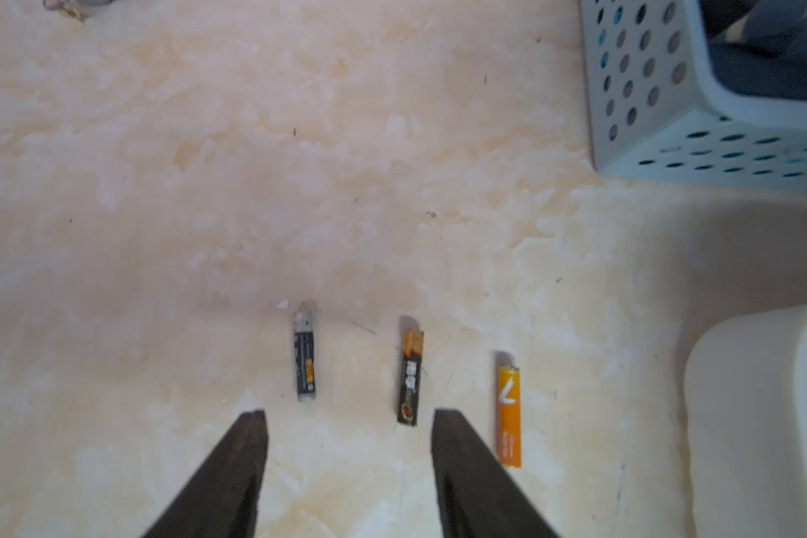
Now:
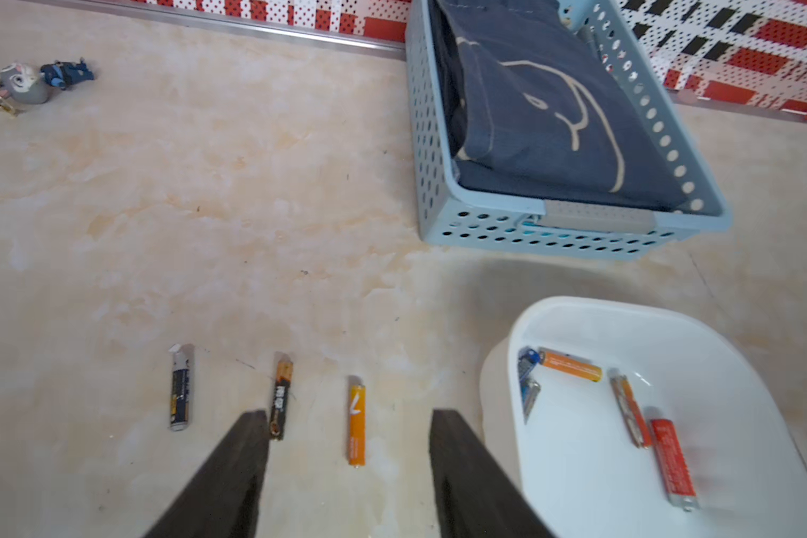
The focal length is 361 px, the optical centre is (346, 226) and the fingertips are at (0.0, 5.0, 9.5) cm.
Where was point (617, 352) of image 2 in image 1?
out of view
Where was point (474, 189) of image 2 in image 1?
[747, 93]
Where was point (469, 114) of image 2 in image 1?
out of view
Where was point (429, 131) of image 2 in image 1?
out of view
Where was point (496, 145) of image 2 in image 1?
out of view
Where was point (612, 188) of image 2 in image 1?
out of view
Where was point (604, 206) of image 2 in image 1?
out of view
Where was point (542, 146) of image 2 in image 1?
out of view
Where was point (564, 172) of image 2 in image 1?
out of view
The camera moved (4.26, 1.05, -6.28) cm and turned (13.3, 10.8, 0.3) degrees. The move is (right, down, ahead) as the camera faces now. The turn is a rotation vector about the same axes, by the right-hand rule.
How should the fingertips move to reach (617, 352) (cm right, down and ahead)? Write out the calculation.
In image 1: out of view, so can't triangulate
Estimated depth ≈ 26.7 cm
Right of the camera ≈ 20.0 cm
Down from the camera ≈ 8.7 cm
From the fingertips = (right, down, depth) - fingertips = (20.0, 8.7, 26.7) - (0.0, 5.0, 9.5) = (20.0, 3.7, 17.2) cm
Is that point where the fingertips would close? no
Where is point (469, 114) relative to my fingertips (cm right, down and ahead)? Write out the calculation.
In image 1: out of view, so can't triangulate
Estimated depth ≈ 23.1 cm
Right of the camera ≈ 7.8 cm
Down from the camera ≈ -6.7 cm
From the fingertips = (right, down, depth) - fingertips = (7.8, -6.7, 23.1) - (0.0, 5.0, 9.5) = (7.8, -11.7, 13.6) cm
Is that point where the fingertips would close? no
